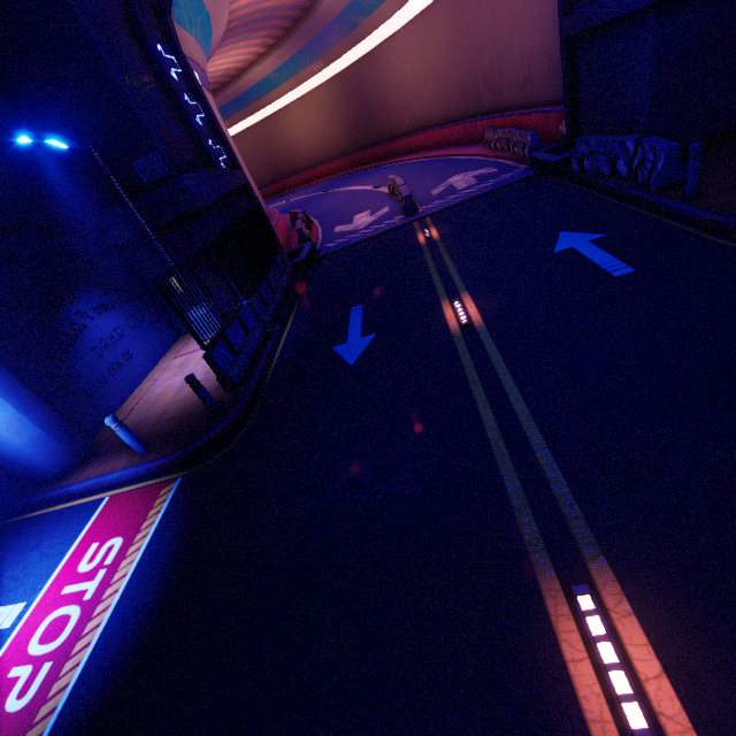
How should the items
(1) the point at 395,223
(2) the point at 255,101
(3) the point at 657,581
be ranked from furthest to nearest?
(2) the point at 255,101 > (1) the point at 395,223 > (3) the point at 657,581

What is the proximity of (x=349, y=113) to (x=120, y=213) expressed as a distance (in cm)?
3099

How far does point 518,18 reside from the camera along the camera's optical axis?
16.4 meters

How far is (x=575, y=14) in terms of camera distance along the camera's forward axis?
1091 cm

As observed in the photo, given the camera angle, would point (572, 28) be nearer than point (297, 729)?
No

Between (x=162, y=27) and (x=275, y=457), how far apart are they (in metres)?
15.5

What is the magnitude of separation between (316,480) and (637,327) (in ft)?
18.2

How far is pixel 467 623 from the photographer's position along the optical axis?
3.51 metres

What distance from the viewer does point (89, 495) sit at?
25.4 feet

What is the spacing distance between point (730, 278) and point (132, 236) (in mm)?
14345

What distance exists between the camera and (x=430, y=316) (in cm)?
838

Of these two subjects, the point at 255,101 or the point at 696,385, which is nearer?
the point at 696,385

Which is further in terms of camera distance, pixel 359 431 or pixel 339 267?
pixel 339 267

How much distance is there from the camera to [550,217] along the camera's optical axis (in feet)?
33.7

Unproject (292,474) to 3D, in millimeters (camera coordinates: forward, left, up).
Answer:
(5988, 1226, -1731)

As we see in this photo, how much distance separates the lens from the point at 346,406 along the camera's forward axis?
6.89m

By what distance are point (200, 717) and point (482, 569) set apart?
3216 mm

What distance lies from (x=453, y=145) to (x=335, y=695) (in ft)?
97.6

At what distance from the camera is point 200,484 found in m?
6.64

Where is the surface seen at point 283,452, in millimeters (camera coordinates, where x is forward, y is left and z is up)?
(6508, 1495, -1495)

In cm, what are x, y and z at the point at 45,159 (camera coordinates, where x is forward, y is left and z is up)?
(1038, 909, 588)

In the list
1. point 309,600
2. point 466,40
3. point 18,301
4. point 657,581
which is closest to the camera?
point 657,581

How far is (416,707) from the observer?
3.17m
